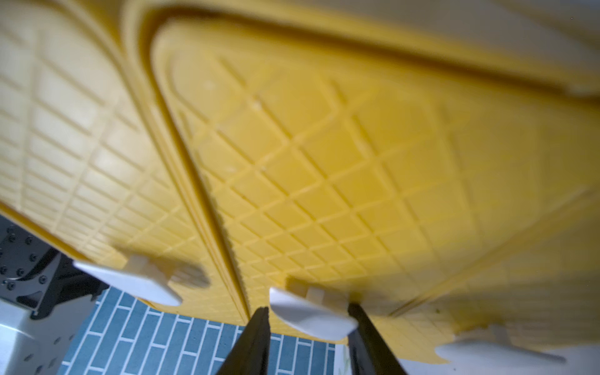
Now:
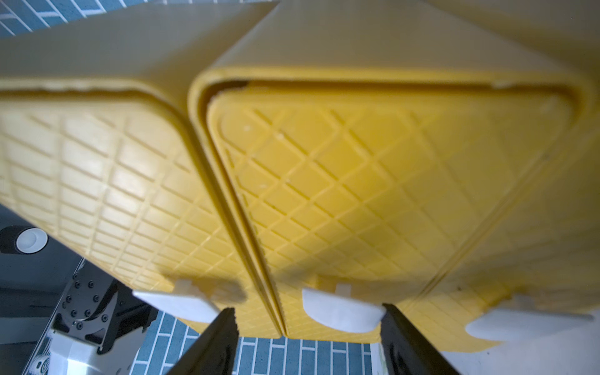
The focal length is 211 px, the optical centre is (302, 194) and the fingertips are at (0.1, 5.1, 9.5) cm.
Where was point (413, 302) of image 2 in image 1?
[388, 317]
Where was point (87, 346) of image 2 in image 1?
[18, 309]
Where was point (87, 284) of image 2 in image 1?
[25, 240]
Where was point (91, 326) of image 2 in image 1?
[25, 287]
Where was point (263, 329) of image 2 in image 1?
[227, 315]
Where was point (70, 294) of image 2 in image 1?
[2, 247]
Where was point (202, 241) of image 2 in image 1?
[158, 218]
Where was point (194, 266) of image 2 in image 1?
[150, 244]
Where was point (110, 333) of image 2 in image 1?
[49, 297]
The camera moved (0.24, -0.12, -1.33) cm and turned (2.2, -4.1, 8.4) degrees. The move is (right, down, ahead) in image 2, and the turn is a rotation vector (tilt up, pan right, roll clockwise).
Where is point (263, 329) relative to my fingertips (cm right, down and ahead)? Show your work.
In image 1: (227, 315)
Lens distortion: small
With the camera's turn undone = (227, 315) rotated by (-2.2, 4.1, -8.4) degrees = (261, 332)
Shift in y = 332 − 329 = 3 px, too small to triangulate
Depth by eye ≈ 18.1 cm
Right of the camera ≈ -3.4 cm
Down from the camera ≈ 10.8 cm
From the fingertips = (right, down, depth) − fingertips = (-3.4, 10.8, 18.1) − (0.1, 5.1, 9.5) = (-3.5, 5.7, 8.6) cm
Would the fingertips close on that exact spot? no
